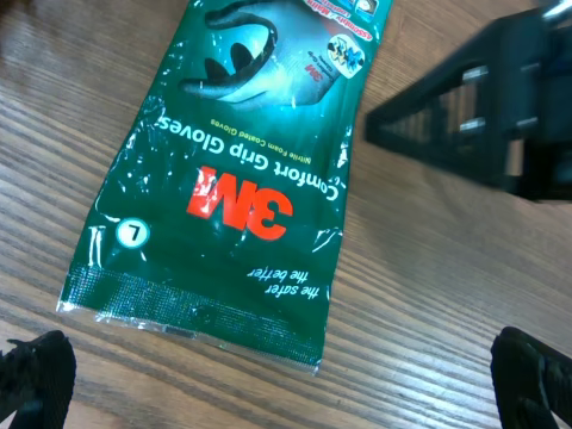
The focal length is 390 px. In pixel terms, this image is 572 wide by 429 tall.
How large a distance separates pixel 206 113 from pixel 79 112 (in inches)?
2.74

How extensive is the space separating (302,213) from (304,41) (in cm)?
11.9

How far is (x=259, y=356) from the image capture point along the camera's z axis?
22.0cm

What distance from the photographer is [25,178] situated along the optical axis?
0.198m

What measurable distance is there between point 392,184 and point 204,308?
16.2 centimetres

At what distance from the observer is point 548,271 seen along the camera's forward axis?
0.325m

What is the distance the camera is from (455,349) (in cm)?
27.1

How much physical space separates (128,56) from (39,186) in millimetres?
93

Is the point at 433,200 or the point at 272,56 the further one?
the point at 433,200

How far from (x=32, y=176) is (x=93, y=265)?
0.186 feet

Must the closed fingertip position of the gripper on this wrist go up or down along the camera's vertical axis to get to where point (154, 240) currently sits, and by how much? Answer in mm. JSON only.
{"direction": "up", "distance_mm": 21}

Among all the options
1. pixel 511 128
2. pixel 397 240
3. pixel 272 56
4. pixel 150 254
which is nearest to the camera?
pixel 511 128

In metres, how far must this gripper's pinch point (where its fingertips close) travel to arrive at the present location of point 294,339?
0.129

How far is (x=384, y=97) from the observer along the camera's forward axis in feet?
0.990

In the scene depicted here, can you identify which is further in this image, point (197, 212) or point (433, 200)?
point (433, 200)

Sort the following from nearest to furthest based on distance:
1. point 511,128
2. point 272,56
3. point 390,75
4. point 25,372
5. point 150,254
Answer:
point 25,372, point 511,128, point 150,254, point 272,56, point 390,75

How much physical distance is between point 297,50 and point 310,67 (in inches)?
0.55

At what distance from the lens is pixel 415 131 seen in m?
0.187

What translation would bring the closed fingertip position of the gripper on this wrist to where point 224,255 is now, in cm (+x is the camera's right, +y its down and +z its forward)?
(-3.4, -1.2, 11.7)

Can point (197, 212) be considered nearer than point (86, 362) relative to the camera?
No

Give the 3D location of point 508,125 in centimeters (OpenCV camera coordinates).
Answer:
(8.7, -3.5, 14.9)

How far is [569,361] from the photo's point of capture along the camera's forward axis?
0.232 ft

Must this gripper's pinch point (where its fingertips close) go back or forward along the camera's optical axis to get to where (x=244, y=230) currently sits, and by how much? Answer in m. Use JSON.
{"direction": "forward", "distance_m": 0.122}

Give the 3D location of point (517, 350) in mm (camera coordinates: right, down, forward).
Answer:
(49, 29, 80)

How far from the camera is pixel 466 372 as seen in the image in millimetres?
270

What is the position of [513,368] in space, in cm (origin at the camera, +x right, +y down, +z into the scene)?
(4.9, 3.3, 8.2)

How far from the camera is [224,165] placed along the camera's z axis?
8.70 inches
